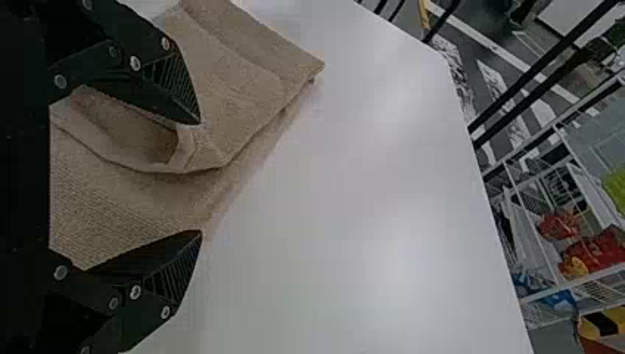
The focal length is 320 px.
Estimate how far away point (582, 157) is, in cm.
144.4
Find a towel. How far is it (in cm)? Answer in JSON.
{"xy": [148, 177], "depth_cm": 23.4}
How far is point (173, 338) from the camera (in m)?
0.191
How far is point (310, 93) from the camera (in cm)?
41.2
